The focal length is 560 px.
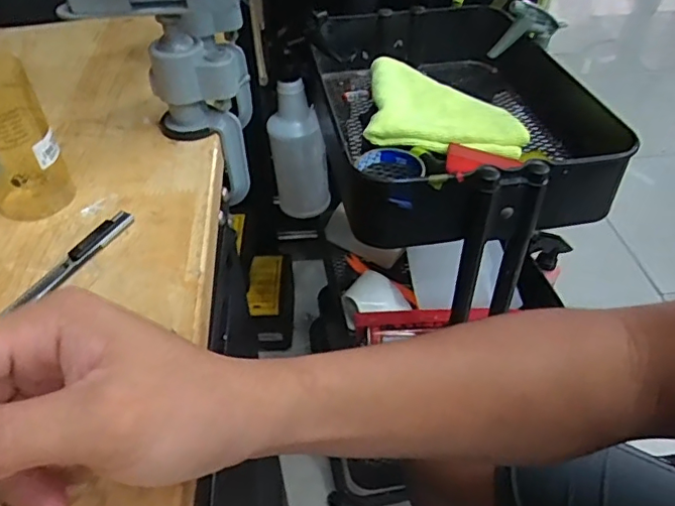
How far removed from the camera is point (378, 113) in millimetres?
684

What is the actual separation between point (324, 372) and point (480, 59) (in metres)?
0.71

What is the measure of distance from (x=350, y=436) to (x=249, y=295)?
1.01m

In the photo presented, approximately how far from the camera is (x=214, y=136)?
1.485 feet

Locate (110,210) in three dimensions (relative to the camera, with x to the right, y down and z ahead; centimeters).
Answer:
(-15.7, -3.0, 39.0)

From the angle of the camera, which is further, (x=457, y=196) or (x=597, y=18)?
(x=597, y=18)

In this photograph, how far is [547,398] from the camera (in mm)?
302

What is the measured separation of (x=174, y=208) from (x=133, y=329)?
18.5 centimetres

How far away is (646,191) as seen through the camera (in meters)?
1.54

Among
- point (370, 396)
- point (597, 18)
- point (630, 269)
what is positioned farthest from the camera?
point (597, 18)

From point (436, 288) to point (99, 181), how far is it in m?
0.51

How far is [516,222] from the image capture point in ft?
1.86

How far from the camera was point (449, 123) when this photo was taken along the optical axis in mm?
690

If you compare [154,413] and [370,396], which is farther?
[370,396]

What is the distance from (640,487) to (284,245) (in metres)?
1.05

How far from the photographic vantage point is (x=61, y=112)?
1.638 ft

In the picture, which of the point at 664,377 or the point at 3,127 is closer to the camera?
the point at 664,377

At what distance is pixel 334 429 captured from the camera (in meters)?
0.26

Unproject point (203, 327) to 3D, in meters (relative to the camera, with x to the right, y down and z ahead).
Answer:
(-0.076, 0.042, 0.321)

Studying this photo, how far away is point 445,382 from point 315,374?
73mm

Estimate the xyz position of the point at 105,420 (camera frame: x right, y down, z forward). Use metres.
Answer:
(-0.079, 0.057, 0.191)

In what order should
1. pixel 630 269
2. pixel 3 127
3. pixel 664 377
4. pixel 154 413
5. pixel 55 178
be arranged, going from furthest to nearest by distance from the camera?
pixel 630 269
pixel 55 178
pixel 3 127
pixel 664 377
pixel 154 413

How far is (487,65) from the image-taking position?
836mm
